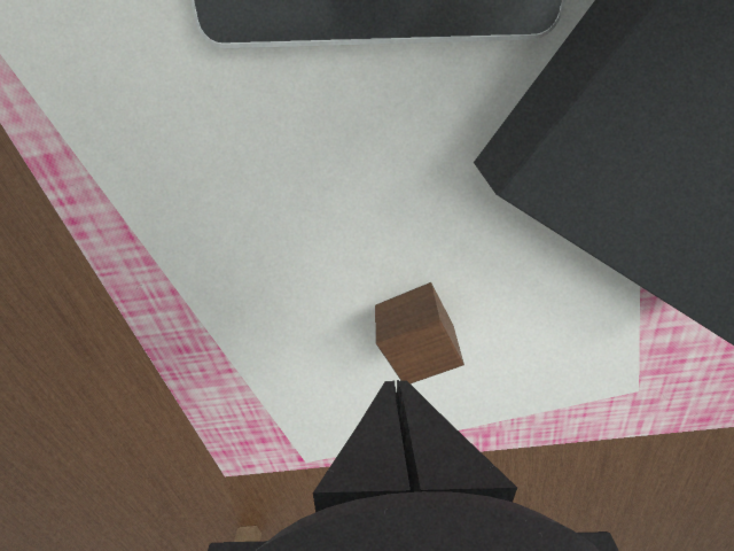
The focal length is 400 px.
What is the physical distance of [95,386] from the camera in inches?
50.60

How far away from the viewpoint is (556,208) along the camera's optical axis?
0.165 m

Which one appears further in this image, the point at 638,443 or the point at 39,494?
the point at 39,494

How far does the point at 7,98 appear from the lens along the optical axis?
0.185m

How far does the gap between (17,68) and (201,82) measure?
79 mm

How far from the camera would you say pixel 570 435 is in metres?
0.319

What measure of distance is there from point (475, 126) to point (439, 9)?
0.052 m

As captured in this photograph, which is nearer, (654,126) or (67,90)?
(654,126)

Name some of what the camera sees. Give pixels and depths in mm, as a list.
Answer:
- cube (416, 334): 211 mm

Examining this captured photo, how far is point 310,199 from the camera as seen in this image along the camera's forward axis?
20.9 centimetres

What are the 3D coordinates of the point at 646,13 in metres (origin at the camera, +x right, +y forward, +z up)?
(0.089, 0.129, 0.084)

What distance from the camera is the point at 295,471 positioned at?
5.049 feet

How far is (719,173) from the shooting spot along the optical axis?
15.7 cm

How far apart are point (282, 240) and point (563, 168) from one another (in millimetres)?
141

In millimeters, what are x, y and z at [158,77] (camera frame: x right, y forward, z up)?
(-92, 178, 87)

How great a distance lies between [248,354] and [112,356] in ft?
3.882

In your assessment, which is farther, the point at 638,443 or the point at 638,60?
the point at 638,443

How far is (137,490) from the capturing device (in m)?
1.614
